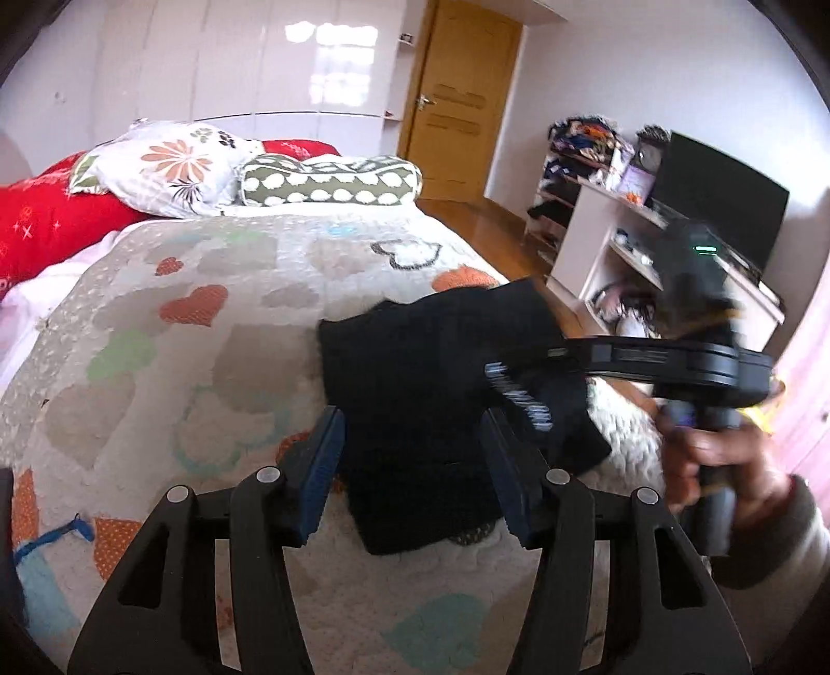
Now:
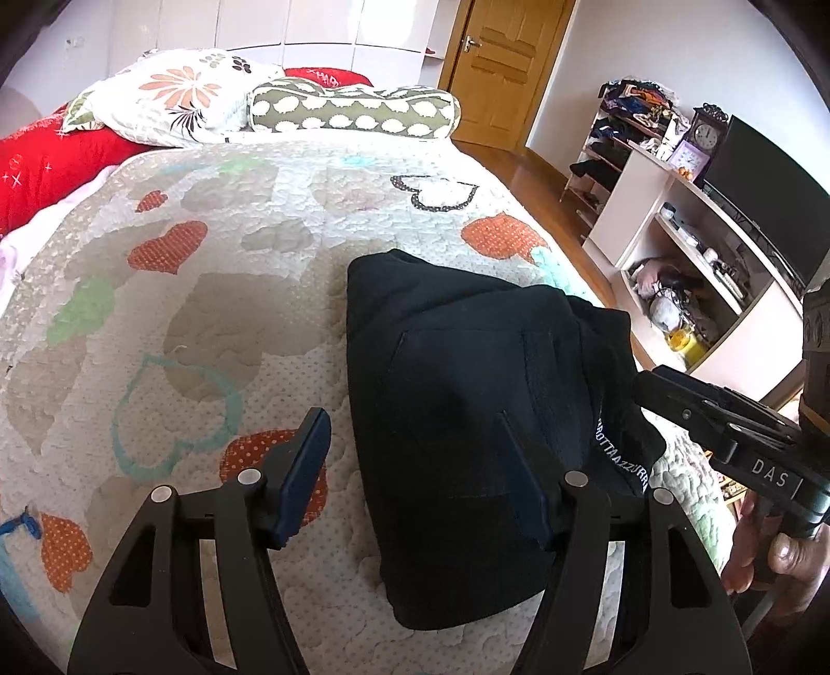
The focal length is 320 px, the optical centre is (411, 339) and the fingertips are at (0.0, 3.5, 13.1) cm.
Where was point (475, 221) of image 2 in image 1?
[442, 274]
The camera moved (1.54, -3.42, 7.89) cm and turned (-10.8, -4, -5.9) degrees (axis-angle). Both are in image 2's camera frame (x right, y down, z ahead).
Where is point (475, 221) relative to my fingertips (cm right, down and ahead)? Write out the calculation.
In image 1: (442, 274)
Lens distortion: small
Corrected for the turn = (442, 274) rotated by (10.8, 4, 5.9) degrees = (478, 212)
Parallax in y = 212 - 221 = -9 px, too small to triangulate
Estimated depth ≈ 33.0 cm
Right of the camera ≈ 7.1 cm
Down from the camera ≈ -12.9 cm
Offset = (right, down, depth) - fingertips = (7.1, -12.9, 33.0) - (0.0, 3.5, 13.1) = (7.1, -16.4, 19.9) cm
Between the fingers? no
